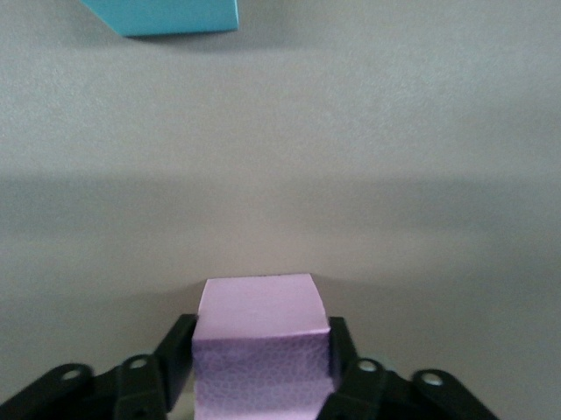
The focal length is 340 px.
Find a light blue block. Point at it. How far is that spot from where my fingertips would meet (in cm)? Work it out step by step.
Where the fingertips would meet: at (261, 342), depth ≈ 16.4 cm
Light blue block: at (167, 16), depth ≈ 14.9 cm
Forward = object depth − fingertip depth = 14.9 − 16.4 = -1.5 cm
Right of the fingertips ≈ -4.1 cm
Down from the fingertips ≈ -15.0 cm
Total distance = √(forward² + right² + down²) = √((-1.5)² + (-4.1)² + (-15.0)²) = 15.6 cm
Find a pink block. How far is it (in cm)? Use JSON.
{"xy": [260, 336], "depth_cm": 13.1}
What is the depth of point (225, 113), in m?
0.17
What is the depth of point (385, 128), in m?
0.18
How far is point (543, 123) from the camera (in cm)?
19.1
